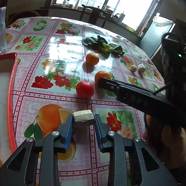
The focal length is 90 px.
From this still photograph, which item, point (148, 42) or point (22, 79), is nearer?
point (22, 79)

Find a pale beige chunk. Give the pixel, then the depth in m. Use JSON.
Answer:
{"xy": [82, 117], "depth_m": 0.113}

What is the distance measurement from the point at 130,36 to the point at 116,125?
1795mm

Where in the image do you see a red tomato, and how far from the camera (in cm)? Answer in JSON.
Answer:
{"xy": [85, 89], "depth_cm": 14.5}

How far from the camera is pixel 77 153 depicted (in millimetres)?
105

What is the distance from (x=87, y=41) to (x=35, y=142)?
330 mm

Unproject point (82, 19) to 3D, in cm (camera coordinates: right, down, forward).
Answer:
(-11.4, -111.5, 99.4)

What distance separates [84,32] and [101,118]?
0.349 metres

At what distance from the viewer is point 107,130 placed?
0.288 ft

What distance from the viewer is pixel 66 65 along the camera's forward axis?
19.3 cm

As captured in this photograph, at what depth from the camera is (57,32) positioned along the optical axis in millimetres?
255

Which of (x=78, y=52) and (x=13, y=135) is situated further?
(x=78, y=52)

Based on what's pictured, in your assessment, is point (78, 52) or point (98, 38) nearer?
point (78, 52)

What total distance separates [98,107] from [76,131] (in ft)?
0.203

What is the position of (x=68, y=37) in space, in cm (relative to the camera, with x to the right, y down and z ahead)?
(-8.3, -19.9, 26.3)

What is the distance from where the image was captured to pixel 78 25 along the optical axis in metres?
0.309

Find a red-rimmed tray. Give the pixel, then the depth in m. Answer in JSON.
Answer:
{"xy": [10, 91], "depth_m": 0.087}

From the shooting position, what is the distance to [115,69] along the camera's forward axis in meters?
0.265

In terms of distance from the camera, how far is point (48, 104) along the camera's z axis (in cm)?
12.9

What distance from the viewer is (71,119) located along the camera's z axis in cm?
10.6
